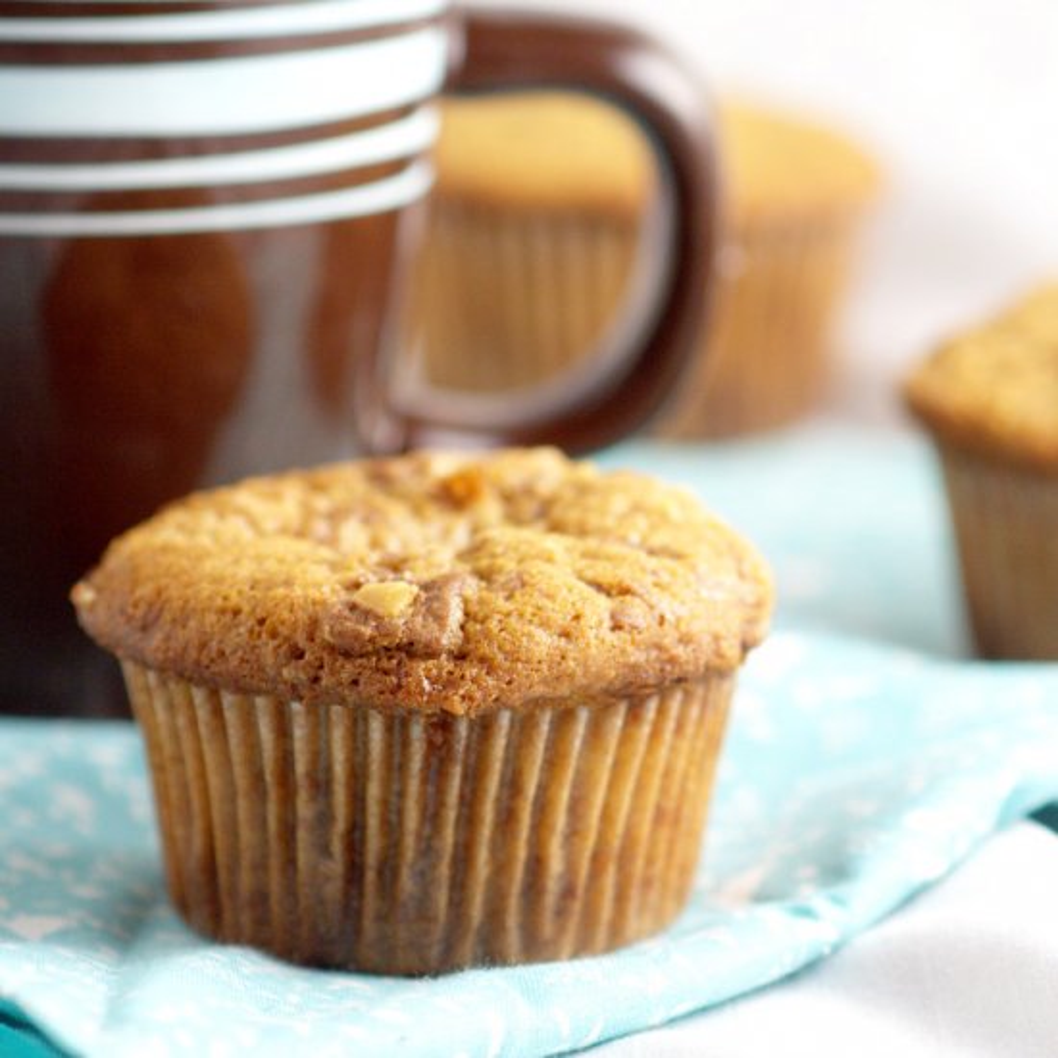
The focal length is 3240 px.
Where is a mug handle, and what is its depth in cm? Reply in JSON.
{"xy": [685, 226], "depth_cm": 45.7}
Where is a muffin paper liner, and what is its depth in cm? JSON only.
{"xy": [429, 824], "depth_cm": 35.6}
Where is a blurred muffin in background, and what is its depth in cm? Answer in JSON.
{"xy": [587, 241], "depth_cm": 55.5}
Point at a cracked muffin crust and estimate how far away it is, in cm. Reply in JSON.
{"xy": [431, 587], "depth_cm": 35.0}
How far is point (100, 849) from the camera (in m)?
0.394
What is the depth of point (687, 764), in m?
0.370
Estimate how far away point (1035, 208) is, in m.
0.634
